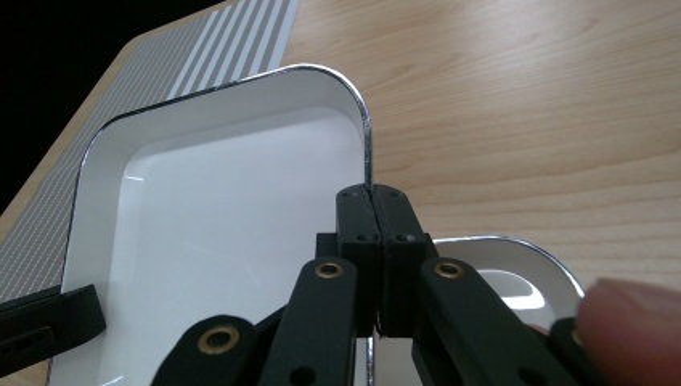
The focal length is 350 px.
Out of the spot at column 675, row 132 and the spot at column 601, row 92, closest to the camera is the spot at column 675, row 132.
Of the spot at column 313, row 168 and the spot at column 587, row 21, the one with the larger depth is the spot at column 587, row 21.
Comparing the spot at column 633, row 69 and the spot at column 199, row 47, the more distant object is the spot at column 199, row 47.
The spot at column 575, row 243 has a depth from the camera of sixteen centimetres.
